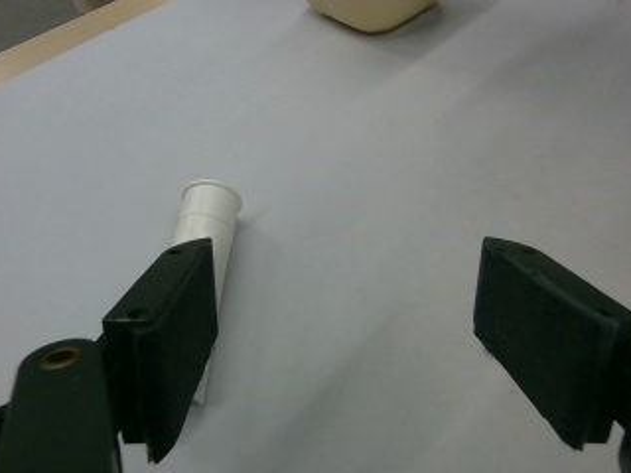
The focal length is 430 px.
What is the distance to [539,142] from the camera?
0.22 meters

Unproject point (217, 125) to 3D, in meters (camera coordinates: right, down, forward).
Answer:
(-0.057, -0.065, 0.250)

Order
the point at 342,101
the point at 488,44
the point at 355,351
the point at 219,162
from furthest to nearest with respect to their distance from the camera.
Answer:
the point at 488,44 → the point at 342,101 → the point at 219,162 → the point at 355,351

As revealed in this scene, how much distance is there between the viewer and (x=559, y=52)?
27.2cm

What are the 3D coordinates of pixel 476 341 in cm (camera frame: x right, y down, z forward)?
(6.0, 4.0, 16.0)

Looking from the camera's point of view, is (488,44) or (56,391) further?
(488,44)

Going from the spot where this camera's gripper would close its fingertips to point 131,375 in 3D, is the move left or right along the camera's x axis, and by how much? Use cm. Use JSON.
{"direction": "left", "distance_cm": 3.8}

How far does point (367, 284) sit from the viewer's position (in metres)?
0.18

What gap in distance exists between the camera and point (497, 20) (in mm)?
300

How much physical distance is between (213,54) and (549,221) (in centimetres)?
23.9

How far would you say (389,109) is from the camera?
0.25m

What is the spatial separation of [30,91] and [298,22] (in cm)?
19.3

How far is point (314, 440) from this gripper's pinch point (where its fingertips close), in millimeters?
69

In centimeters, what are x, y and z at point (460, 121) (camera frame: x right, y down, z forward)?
(8.0, -6.4, 23.7)

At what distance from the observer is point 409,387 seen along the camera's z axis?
0.15 m

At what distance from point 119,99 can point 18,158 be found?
0.227ft

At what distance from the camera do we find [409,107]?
0.25 metres

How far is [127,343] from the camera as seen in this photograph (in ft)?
0.22

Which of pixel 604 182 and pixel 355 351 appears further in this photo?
pixel 604 182

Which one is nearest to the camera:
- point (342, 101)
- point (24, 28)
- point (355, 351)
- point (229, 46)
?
point (355, 351)

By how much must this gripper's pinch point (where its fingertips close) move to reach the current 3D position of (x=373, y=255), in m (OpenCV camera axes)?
(0.017, 0.001, 0.074)

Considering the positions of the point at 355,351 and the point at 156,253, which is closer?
the point at 355,351

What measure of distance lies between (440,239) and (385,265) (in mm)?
28

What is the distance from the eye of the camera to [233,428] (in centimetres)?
14.7

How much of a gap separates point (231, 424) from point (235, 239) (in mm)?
82

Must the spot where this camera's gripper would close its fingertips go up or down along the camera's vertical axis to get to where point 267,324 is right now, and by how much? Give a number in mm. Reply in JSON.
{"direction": "down", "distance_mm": 27}

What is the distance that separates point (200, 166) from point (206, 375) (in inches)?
4.57
